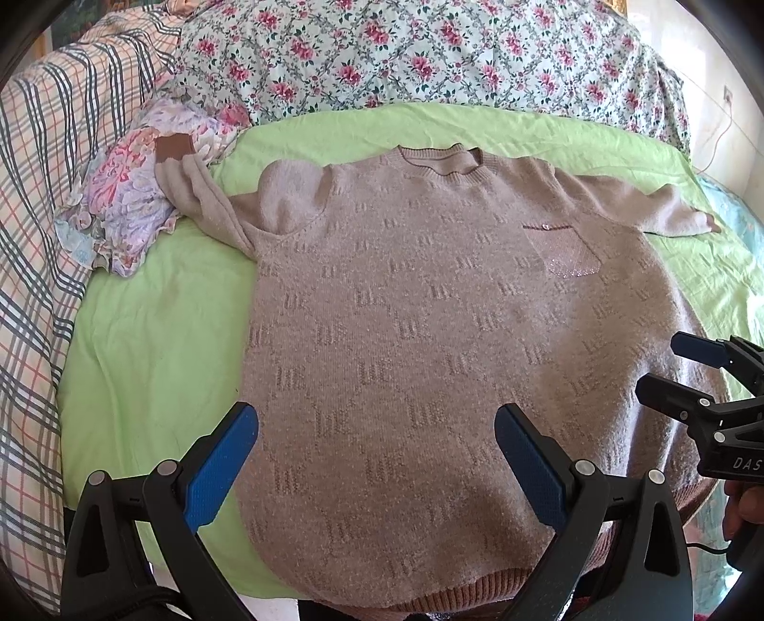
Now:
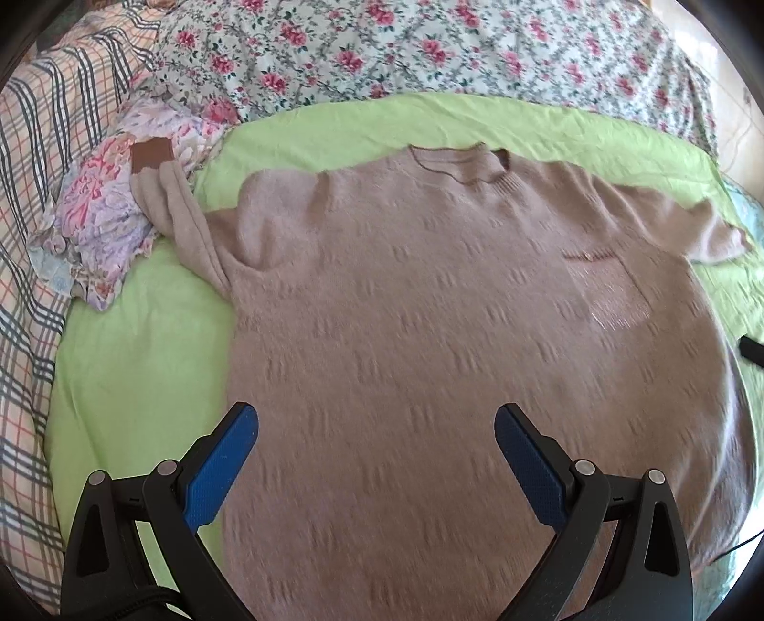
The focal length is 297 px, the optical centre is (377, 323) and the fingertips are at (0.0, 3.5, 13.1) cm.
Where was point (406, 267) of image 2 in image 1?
[394, 232]
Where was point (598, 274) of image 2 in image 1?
[554, 239]
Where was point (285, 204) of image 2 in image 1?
[297, 188]
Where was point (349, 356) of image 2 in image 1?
[350, 290]
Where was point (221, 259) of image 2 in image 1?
[244, 228]
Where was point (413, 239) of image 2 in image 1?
[400, 213]
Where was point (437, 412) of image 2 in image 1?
[419, 325]
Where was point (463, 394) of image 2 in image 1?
[439, 313]
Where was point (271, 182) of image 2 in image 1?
[287, 169]
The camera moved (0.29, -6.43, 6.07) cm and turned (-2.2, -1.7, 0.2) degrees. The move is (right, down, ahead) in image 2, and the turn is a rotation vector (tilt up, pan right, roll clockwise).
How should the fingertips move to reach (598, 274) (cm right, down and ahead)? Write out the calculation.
Match in image 1: (554, 239)
Lens distortion: too large to triangulate
Estimated depth ≈ 22.7 cm
Right of the camera ≈ 21.4 cm
Down from the camera ≈ -4.7 cm
Offset = (right, down, depth) - fingertips = (21.4, -4.7, 22.7) - (0.0, 3.5, 13.1) = (21.4, -8.2, 9.6) cm
Would closing now pinch that exact spot? no
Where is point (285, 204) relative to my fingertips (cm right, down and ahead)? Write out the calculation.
Match in image 1: (297, 188)
Lens distortion: too large to triangulate
Estimated depth ≈ 28.5 cm
Right of the camera ≈ -9.7 cm
Down from the camera ≈ -12.5 cm
Offset = (right, down, depth) - fingertips = (-9.7, -12.5, 28.5) - (0.0, 3.5, 13.1) = (-9.7, -16.0, 15.4) cm
Would closing now pinch that exact spot? no
